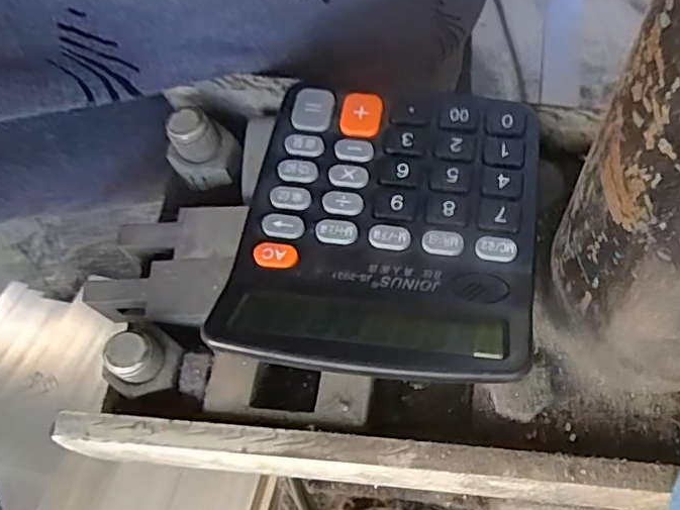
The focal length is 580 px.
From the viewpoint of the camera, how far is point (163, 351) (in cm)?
25.6

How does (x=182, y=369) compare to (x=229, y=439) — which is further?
(x=182, y=369)

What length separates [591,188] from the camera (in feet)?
0.552

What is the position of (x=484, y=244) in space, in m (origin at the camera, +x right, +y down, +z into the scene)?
(0.059, -0.004, 0.231)

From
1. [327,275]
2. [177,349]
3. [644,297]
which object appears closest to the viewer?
[644,297]

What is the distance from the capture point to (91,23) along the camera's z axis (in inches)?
9.90

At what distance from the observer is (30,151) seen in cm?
25.7

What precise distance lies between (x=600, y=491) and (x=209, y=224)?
0.201 metres

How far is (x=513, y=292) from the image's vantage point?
0.219 metres

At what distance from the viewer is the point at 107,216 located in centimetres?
153.0

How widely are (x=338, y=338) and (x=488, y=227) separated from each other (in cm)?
7.8

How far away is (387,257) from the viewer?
235 mm

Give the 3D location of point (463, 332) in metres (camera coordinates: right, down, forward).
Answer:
(0.045, 0.028, 0.208)

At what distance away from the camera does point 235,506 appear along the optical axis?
96.4 cm

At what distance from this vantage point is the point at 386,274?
23.0 centimetres

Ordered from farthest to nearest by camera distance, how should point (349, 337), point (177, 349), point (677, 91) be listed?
point (177, 349)
point (349, 337)
point (677, 91)

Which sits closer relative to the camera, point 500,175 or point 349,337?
point 349,337

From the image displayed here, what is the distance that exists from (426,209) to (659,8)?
13.3cm

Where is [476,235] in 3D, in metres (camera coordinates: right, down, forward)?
(0.056, -0.008, 0.234)

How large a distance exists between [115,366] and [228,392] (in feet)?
0.141

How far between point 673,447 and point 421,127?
17.5 centimetres

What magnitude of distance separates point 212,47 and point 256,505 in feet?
2.886

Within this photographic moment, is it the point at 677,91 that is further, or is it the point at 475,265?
the point at 475,265
